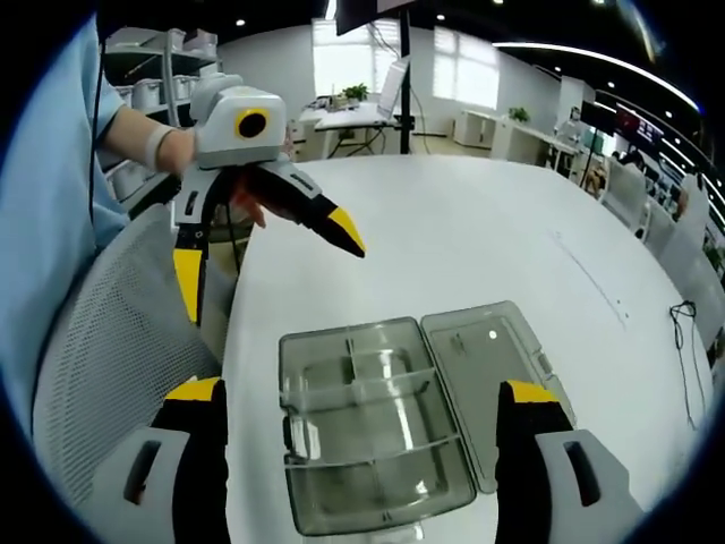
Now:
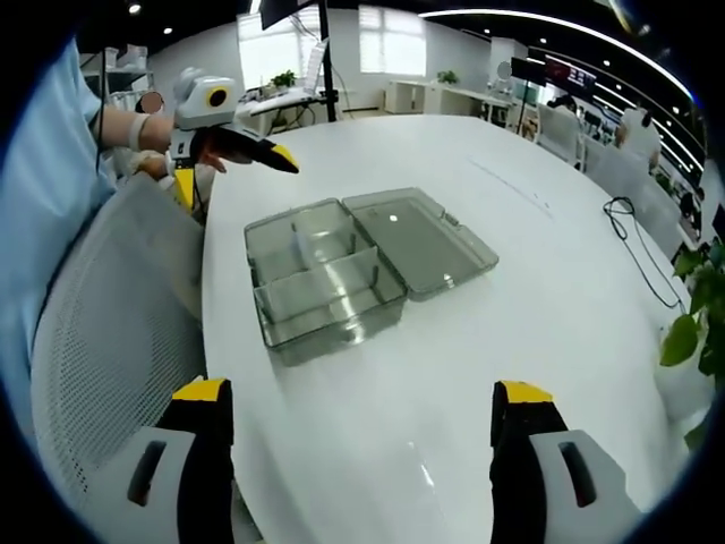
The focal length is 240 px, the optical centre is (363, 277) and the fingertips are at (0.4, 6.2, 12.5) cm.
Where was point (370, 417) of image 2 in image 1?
out of view
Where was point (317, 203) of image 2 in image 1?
[387, 321]
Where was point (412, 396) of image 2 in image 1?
out of view
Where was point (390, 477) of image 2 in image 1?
out of view
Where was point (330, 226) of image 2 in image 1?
[397, 344]
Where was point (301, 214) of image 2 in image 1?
[362, 333]
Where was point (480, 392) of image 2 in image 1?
out of view
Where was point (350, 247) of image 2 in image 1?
[419, 389]
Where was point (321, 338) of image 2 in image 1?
[367, 533]
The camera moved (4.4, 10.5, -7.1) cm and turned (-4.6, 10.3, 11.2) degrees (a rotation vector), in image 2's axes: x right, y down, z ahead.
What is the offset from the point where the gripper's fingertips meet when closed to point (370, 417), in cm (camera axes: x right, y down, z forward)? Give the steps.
Same point in image 1: out of view, so can't triangulate
Depth by eye ≈ 16.1 cm
Right of the camera ≈ 0.6 cm
Down from the camera ≈ 10.7 cm
Offset = (right, down, depth) - fingertips = (0.6, 10.7, 16.1) - (0.4, 6.2, 12.5) = (0.2, 4.5, 3.6) cm
Is that point where the fingertips would close? no
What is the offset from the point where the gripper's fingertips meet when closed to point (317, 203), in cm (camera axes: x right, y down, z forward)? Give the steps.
Same point in image 1: (387, 321)
Lens distortion: small
Without the rotation = (387, 321) rotated by (4.6, -10.3, -11.2) degrees = (350, 300)
Shift in y = 300 - 203 = 97 px
Pixels from centre = 300 - 277 = 23 px
Depth = (focal length · move down - pixels from centre · move ahead) / shift = (240 · 10.5 - 23 · (-7.1)) / 97 = (2520 - (-163.3)) / 97 = 2683.3 / 97 = 27.7 cm
Right of the camera ≈ -5.5 cm
Down from the camera ≈ -8.9 cm
Offset = (right, down, depth) - fingertips = (-5.5, -8.9, 27.7) - (0.4, 6.2, 12.5) = (-5.9, -15.1, 15.2) cm
Is that point where the fingertips would close? no
